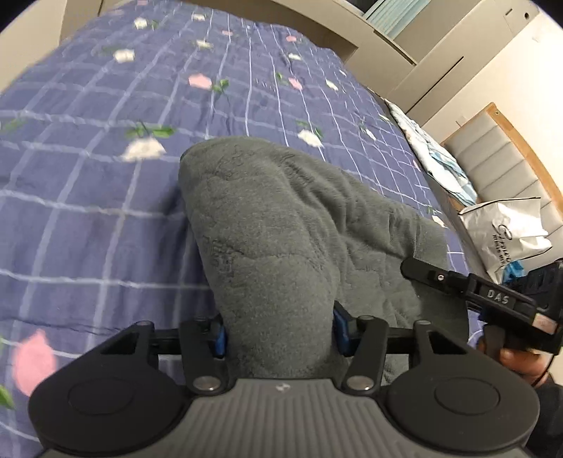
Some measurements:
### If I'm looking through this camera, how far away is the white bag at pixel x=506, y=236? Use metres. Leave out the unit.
0.659

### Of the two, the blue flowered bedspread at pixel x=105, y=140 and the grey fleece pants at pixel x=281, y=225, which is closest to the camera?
grey fleece pants

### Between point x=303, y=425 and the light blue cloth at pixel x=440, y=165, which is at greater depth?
light blue cloth at pixel x=440, y=165

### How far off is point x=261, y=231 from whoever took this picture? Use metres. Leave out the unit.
0.134

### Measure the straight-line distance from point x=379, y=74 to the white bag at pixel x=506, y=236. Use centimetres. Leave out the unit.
145.8

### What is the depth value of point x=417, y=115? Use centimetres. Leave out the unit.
184.1

